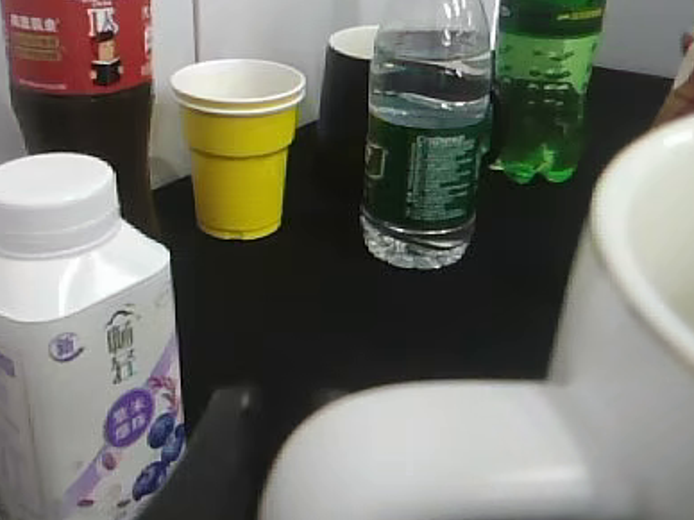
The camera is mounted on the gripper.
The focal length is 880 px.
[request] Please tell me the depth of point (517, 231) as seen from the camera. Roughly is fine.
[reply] about 50 centimeters
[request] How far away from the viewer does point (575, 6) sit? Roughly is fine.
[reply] about 52 centimeters
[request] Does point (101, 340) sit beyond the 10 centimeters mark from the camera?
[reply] yes
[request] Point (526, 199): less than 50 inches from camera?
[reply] yes
